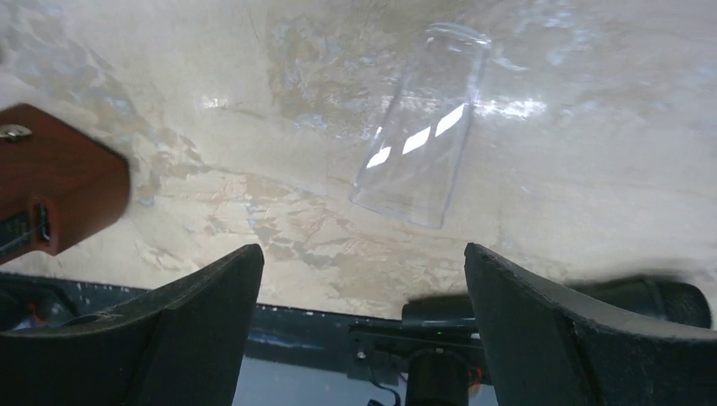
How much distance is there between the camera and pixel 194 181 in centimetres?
33.2

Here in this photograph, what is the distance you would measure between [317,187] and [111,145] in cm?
19.3

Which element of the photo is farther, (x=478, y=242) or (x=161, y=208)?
(x=161, y=208)

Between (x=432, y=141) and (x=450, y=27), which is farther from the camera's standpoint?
(x=432, y=141)

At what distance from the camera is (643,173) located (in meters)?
0.24

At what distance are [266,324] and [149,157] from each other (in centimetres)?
23.3

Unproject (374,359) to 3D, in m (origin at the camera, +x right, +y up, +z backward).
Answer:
(0.011, -0.168, -0.407)

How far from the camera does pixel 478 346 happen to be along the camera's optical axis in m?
0.38

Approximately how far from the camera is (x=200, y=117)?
0.950 feet

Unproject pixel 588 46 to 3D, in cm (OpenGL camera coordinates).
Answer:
(12.8, 9.2, -20.7)

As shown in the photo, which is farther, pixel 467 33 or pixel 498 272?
pixel 467 33

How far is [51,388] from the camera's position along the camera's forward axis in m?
0.05

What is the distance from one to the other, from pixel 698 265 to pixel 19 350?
1.245 ft

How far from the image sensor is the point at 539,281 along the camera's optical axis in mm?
102

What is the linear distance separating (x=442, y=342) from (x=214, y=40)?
34.1 cm

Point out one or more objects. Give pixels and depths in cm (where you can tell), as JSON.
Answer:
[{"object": "clear plastic cover", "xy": [418, 127]}, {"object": "metronome", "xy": [51, 182], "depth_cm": 28.7}]

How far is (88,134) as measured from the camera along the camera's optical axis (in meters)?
0.32

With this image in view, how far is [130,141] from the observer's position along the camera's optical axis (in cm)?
31.9
